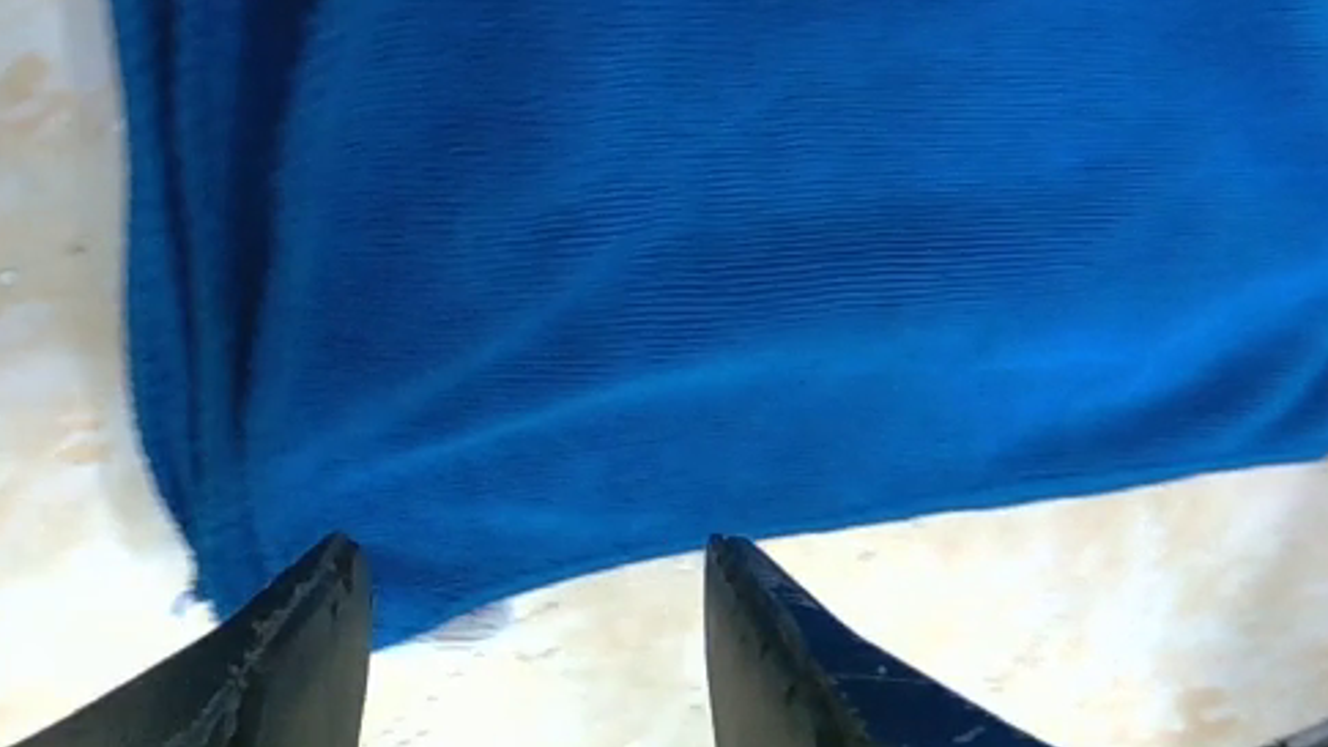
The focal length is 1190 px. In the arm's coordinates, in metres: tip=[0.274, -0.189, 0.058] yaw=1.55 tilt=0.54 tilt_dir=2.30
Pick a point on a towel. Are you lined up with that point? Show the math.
Towel: pixel (817, 140)
Going straight down, the gripper lands at: (433, 428)
Error right in the picture ≈ 0.066 m
Error up in the picture ≈ 0.035 m
Picture right, in the arm's axes = (cos(yaw), sin(yaw)) = (cos(1.55), sin(1.55)) = (0.021, 1.000)
Picture up, in the arm's axes = (-sin(yaw), cos(yaw)) = (-1.000, 0.021)
Move = error right · picture right + error up · picture up = 0.066 · (0.021, 1.000) + 0.035 · (-1.000, 0.021) = (-0.034, 0.067) m
Target = tip + move = (0.274, -0.189) + (-0.034, 0.067) = (0.240, -0.122) m
Length of the move = √((-0.034)² + 0.067²) = 0.075 m
Lined up (within 0.02 m)? 0.075 ≥ 0.02, so no
